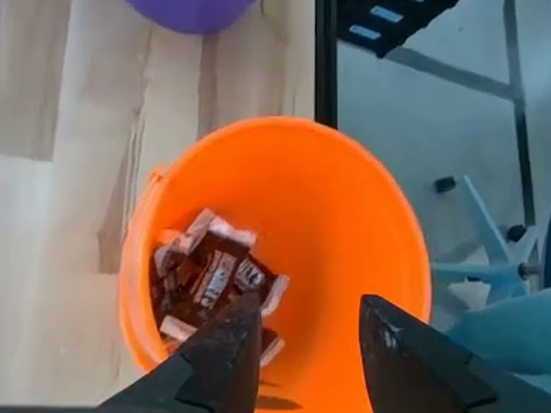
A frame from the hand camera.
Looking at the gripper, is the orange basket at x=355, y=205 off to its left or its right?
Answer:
right
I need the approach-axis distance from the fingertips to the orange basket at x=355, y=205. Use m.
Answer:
0.140
